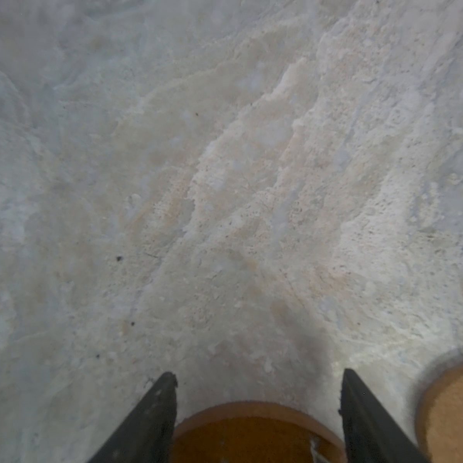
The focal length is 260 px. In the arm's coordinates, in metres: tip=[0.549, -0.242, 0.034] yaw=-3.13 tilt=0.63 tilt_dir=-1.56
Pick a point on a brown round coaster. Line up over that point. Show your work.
Brown round coaster: pixel (250, 433)
Where the gripper would land: (254, 374)
Offset right in the image ≈ -0.002 m
Offset up in the image ≈ -0.016 m
Image right, in the arm's axes = (cos(yaw), sin(yaw)) = (cos(-3.13), sin(-3.13)) = (-1.000, -0.012)
Image up, in the arm's axes = (-sin(yaw), cos(yaw)) = (0.012, -1.000)
Move = offset right × image right + offset up × image up = -0.002 × (-1.000, -0.012) + (-0.016) × (0.012, -1.000) = (0.002, 0.016) m
Target = tip + move = (0.549, -0.242) + (0.002, 0.016) = (0.551, -0.226) m
Distance to move = √(0.002² + 0.016²) = 0.016 m
Lined up before the move (within 0.02 m)? 0.016 < 0.02, so yes
